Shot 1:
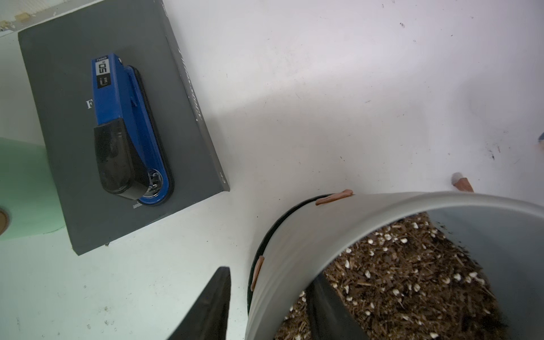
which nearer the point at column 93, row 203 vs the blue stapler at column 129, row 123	blue stapler at column 129, row 123
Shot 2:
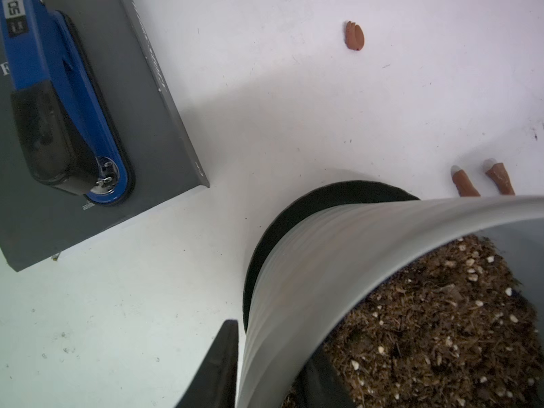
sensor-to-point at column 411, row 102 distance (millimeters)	247
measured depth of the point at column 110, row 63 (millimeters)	190
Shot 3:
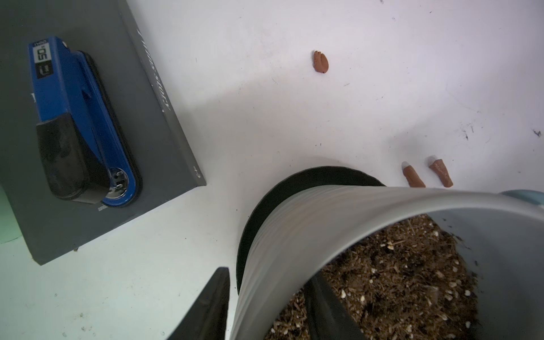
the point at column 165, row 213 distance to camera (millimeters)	235
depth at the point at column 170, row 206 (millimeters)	236
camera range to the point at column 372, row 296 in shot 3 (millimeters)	138
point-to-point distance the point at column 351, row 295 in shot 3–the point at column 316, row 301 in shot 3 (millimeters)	79
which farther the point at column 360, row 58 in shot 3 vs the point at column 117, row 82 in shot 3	point at column 360, row 58 in shot 3
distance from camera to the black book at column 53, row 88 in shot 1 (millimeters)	226
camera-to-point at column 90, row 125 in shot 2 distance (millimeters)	178
